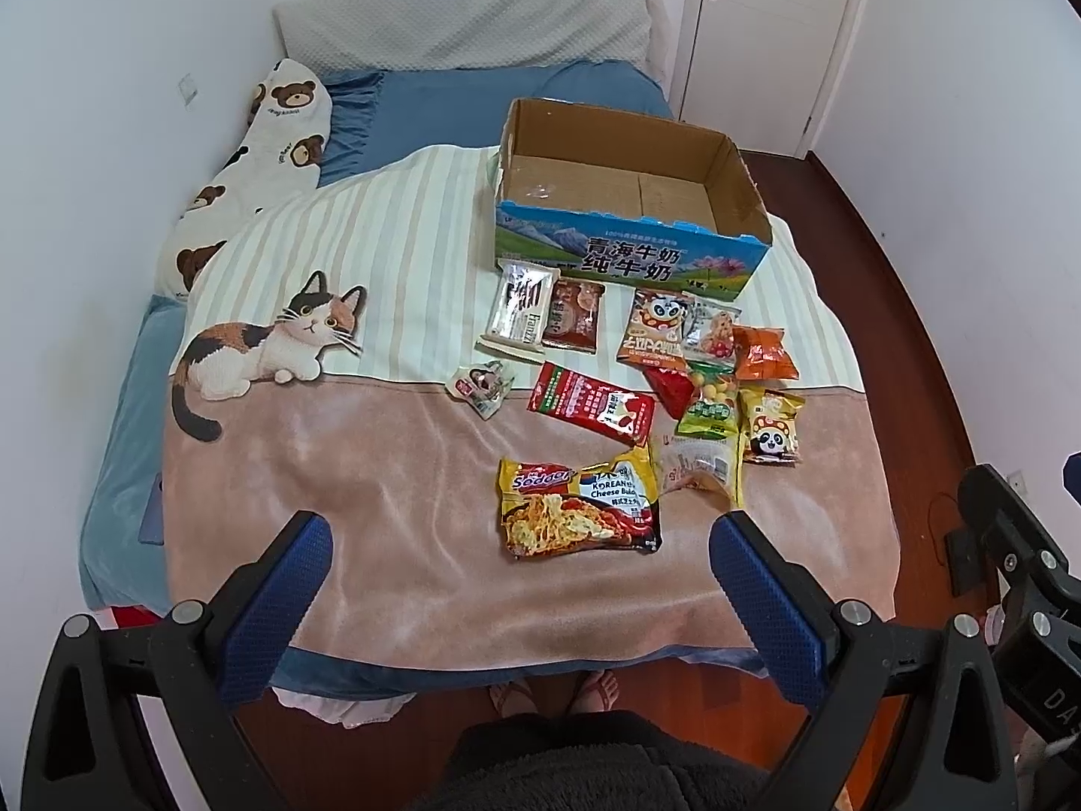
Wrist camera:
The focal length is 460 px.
To slide the panda packet at pixel (772, 440) away from the red packet at pixel (567, 395), which way should I push it, right or left, from the camera's view? Format: JSON
Answer:
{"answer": "right"}
In image pixels, stepping by dx = x of the red packet at pixel (567, 395) minus x of the panda packet at pixel (772, 440) moves you which way, right or left? Format: JSON
Answer:
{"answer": "left"}
